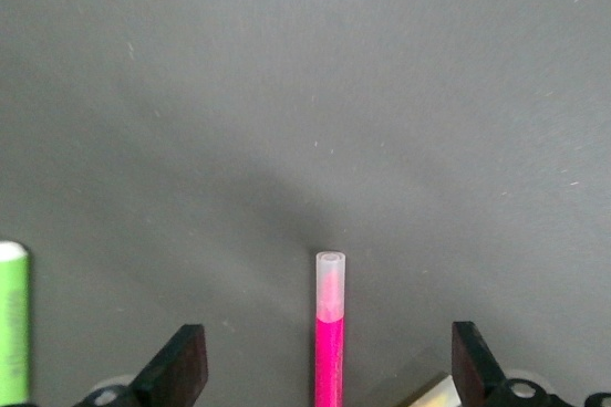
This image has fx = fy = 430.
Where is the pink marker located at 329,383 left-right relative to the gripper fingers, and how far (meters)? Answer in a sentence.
Lining my fingers up with the pink marker located at 329,383 takes a sideways move of 0.006 m to the left.
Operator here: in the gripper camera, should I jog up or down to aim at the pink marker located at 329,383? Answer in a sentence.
Pointing the TCP at the pink marker located at 329,383 means moving it in the image down.
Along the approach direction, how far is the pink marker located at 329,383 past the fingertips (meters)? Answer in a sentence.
The remaining forward travel before the fingers are even with the pink marker located at 329,383 is 0.078 m.
